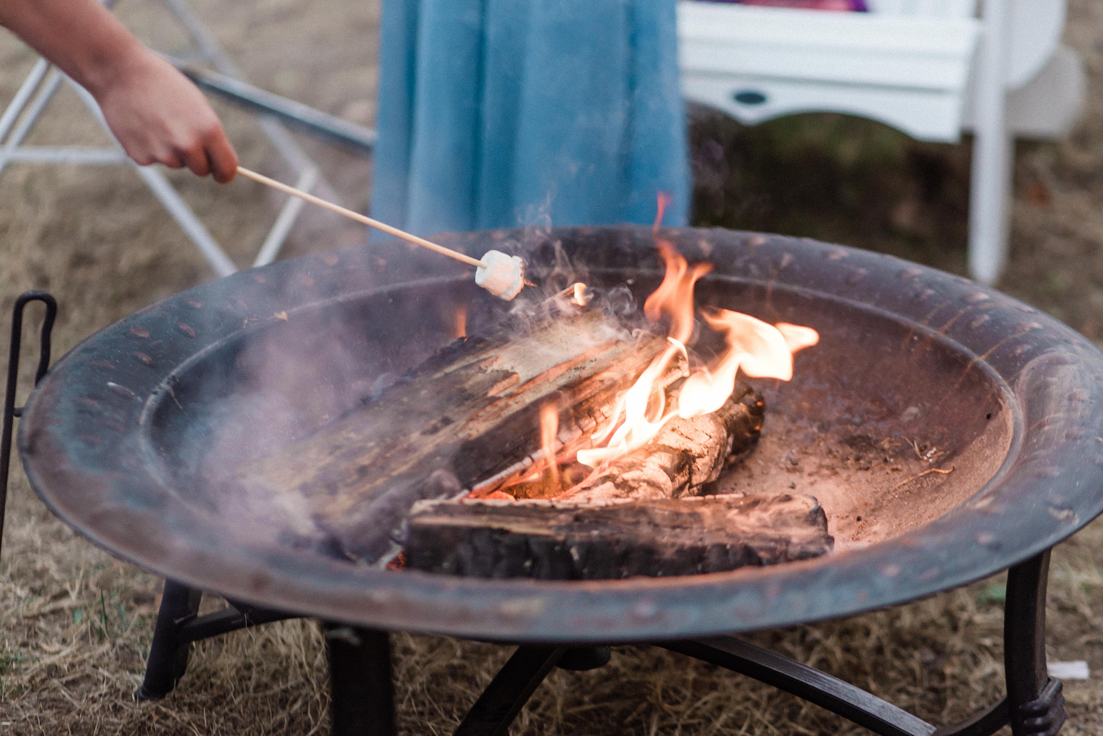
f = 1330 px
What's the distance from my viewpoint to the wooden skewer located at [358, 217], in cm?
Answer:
I'd estimate 100.9 centimetres.
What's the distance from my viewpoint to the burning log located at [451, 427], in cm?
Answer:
I'd estimate 94.3 centimetres.
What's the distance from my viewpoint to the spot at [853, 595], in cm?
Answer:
I'd estimate 74.2 centimetres.
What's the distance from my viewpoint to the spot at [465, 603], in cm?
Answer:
I'd estimate 73.3 centimetres.
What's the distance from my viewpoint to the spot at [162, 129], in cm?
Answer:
I'd estimate 89.7 centimetres.
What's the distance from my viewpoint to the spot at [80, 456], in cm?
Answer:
I'd estimate 81.9 centimetres.
